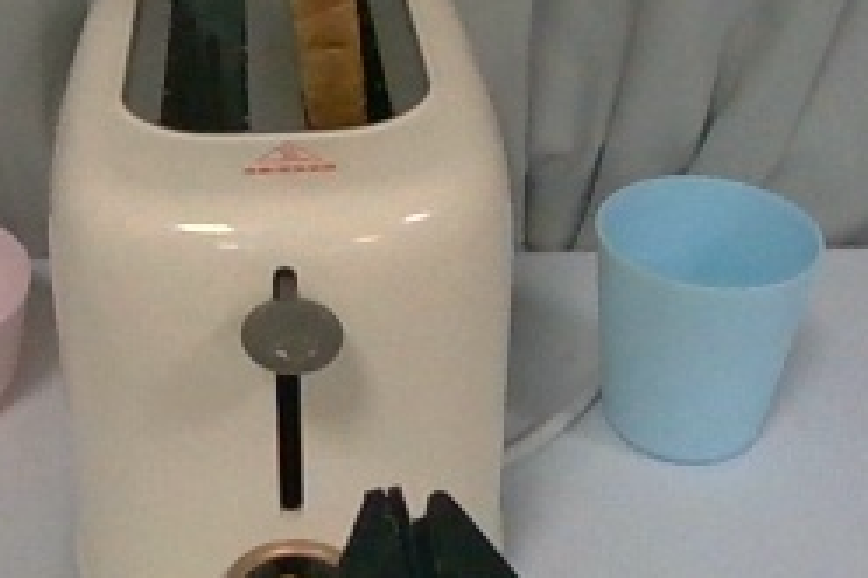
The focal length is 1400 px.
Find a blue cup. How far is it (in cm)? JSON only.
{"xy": [677, 313], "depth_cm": 46.2}
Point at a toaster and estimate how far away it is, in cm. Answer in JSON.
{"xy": [281, 296], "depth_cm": 34.0}
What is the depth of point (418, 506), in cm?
38.2
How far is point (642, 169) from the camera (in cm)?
58.0
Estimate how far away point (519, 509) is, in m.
0.480
